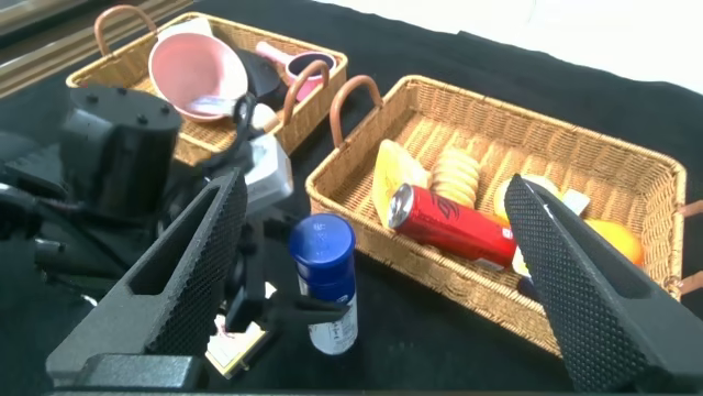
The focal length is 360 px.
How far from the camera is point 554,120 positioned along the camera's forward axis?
0.52 metres

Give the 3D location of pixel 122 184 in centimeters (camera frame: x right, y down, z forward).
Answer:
(-13.4, -1.0, 20.9)

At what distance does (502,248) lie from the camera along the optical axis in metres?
0.39

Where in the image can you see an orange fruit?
[613,239]

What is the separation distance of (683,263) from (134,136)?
60.3 cm

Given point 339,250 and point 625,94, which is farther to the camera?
point 625,94

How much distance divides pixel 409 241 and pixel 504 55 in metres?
0.56

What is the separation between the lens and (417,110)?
24.46 inches

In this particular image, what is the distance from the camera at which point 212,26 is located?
70.6 cm

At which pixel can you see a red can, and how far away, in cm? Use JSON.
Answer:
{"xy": [453, 224], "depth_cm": 37.5}

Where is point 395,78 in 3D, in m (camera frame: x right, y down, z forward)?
(0.091, -0.237, 0.690)

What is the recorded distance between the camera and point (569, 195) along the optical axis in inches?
18.39

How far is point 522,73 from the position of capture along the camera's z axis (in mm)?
696

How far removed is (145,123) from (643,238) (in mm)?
565

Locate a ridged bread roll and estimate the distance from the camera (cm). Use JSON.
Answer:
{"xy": [456, 175], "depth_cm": 47.5}

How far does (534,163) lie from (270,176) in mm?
464

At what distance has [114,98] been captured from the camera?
0.21 meters

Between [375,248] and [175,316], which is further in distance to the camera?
[375,248]

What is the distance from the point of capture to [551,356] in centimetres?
37.2

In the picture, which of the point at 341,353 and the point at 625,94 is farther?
the point at 625,94

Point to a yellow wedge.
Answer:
(397, 180)
